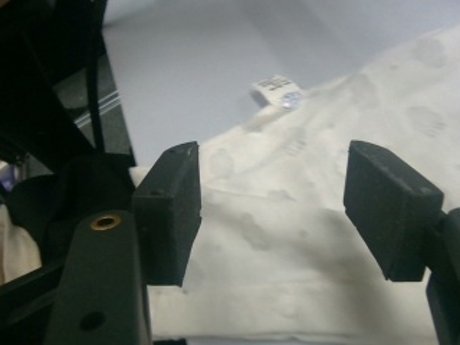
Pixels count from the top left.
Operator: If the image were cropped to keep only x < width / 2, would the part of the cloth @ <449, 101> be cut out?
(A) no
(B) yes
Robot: (B)
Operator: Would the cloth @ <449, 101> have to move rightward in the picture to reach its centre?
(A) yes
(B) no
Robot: (B)
